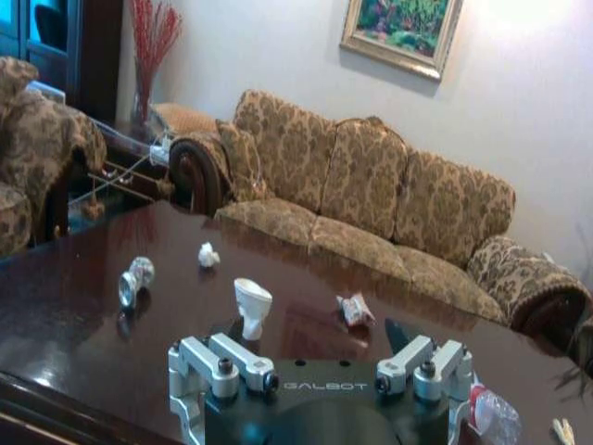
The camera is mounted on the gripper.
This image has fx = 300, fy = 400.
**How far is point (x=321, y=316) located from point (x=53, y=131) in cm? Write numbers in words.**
one hundred seventeen centimetres

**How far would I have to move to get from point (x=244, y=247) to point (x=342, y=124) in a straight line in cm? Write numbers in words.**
one hundred thirty-three centimetres

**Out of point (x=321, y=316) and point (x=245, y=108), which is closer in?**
point (x=321, y=316)

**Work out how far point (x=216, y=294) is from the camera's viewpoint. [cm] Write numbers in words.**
seventy-seven centimetres

